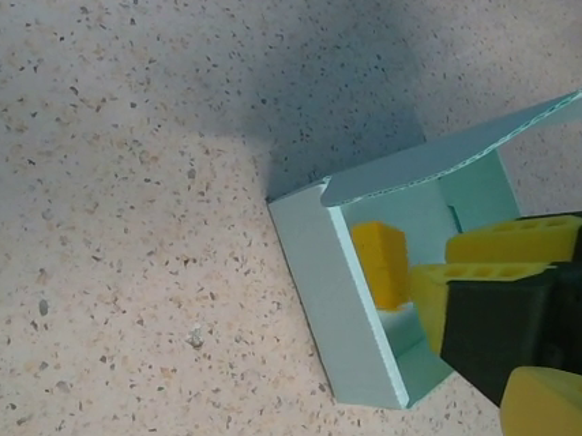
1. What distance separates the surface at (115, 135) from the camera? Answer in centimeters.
21.3 cm
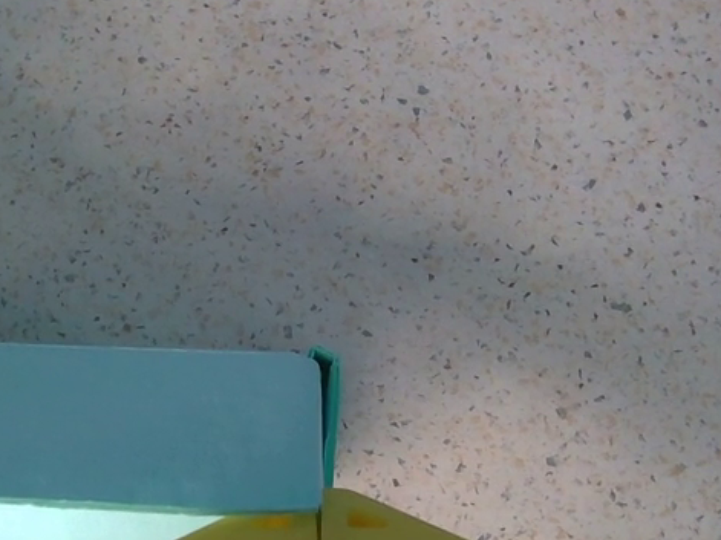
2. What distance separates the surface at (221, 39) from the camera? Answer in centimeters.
23.6 cm
